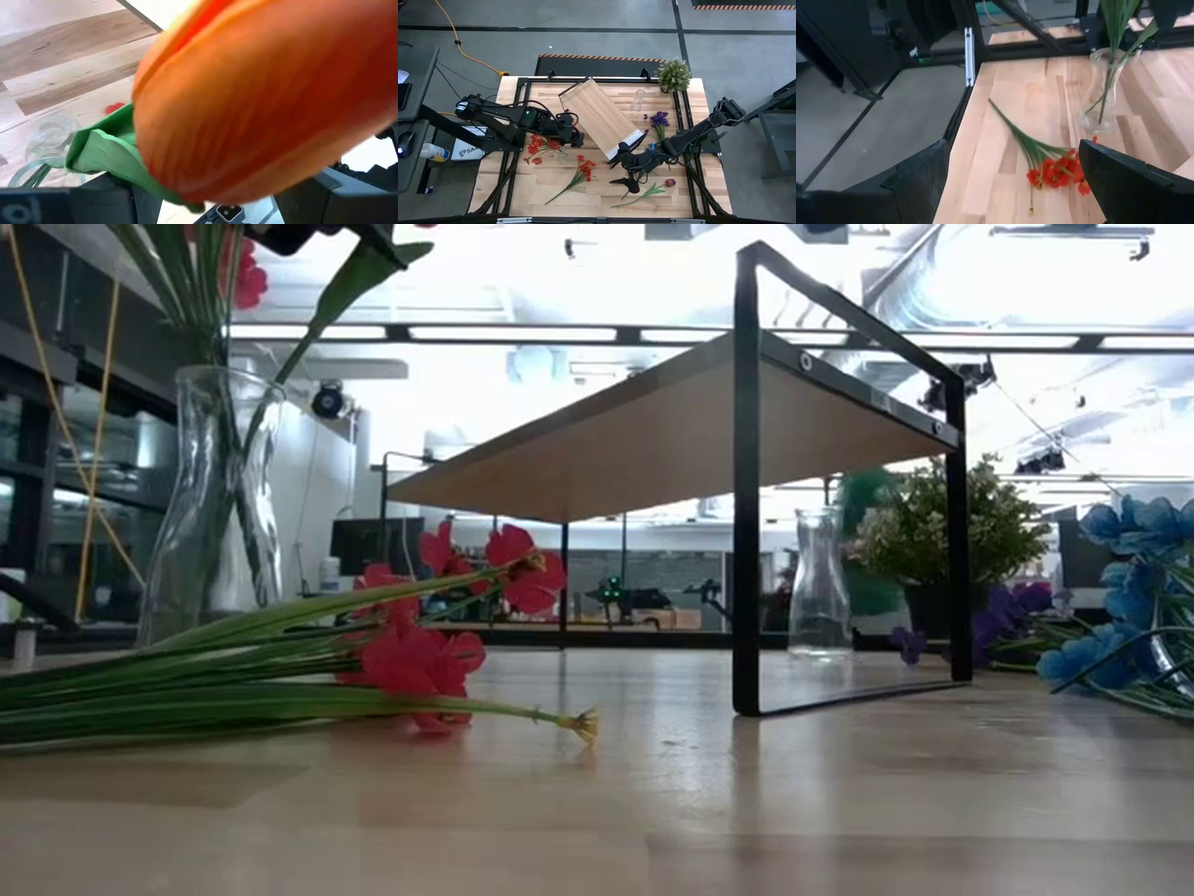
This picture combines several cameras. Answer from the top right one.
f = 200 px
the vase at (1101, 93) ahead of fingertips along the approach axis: 0.223 metres
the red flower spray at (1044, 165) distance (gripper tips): 0.211 metres
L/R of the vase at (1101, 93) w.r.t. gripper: Right
